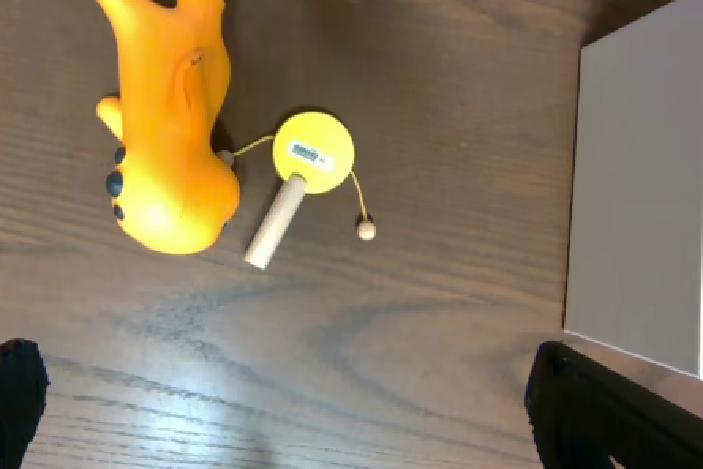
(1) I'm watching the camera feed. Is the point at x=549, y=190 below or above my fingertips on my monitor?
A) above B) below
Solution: A) above
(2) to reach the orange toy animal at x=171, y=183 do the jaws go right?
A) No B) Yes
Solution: A) No
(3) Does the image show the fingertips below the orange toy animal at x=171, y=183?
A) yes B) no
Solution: A) yes
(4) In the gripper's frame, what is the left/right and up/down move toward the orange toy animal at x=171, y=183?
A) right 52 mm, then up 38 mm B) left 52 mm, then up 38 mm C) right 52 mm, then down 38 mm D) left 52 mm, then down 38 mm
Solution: D) left 52 mm, then down 38 mm
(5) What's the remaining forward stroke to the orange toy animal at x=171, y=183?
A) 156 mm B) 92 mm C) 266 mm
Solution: A) 156 mm
